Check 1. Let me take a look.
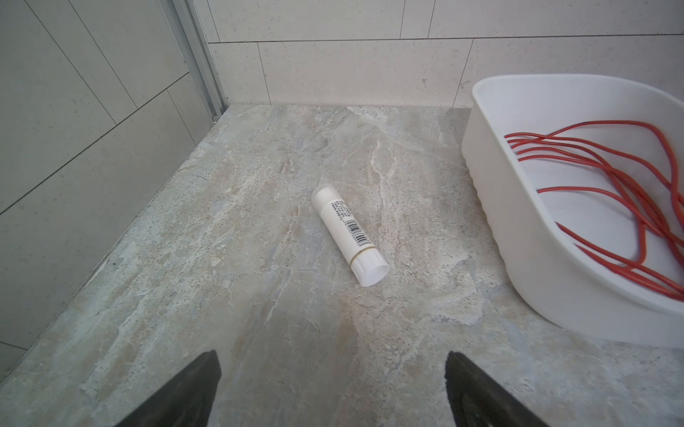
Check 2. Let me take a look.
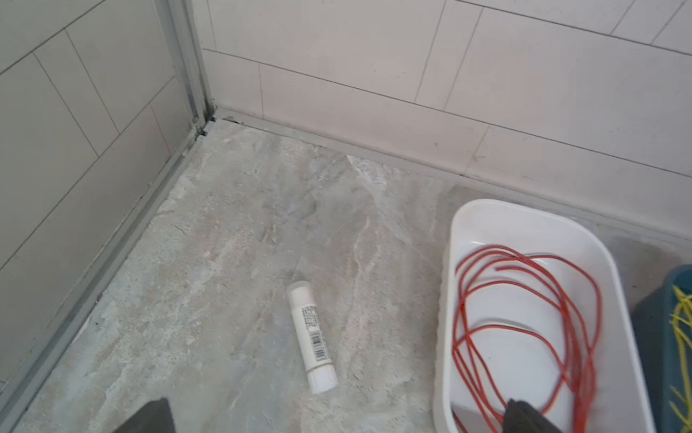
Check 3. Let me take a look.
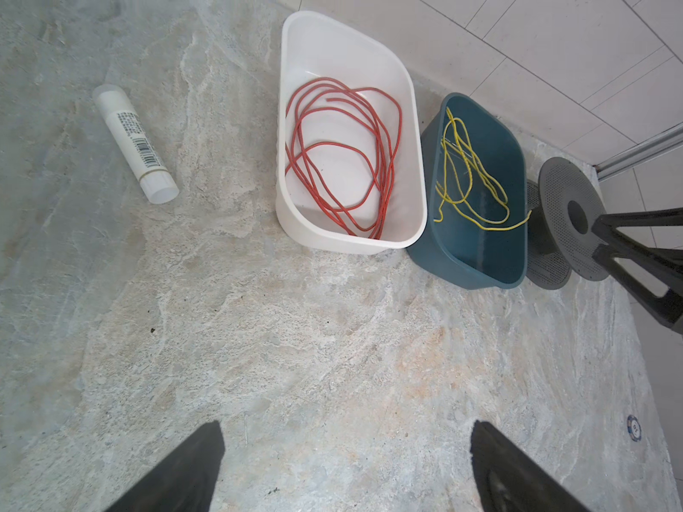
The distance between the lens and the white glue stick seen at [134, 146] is 24.6 cm.
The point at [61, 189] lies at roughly 23.7 cm from the camera.
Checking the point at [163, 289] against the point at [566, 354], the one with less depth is the point at [163, 289].
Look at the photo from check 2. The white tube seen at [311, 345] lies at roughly 33.0 cm from the camera.
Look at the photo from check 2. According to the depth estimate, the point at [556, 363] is 36.7 cm from the camera.
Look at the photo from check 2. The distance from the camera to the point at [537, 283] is 41.2 cm.
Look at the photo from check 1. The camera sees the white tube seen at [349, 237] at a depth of 18.5 cm.
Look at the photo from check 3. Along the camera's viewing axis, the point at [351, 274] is 32.7 cm out.
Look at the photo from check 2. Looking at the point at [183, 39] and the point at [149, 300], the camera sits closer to the point at [149, 300].
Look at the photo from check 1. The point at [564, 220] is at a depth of 20.8 cm.
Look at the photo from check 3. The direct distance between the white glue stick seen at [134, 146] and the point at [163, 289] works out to 11.4 cm.
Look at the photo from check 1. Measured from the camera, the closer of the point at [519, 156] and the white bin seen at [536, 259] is the white bin seen at [536, 259].
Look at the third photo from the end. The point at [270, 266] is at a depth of 20.1 cm.
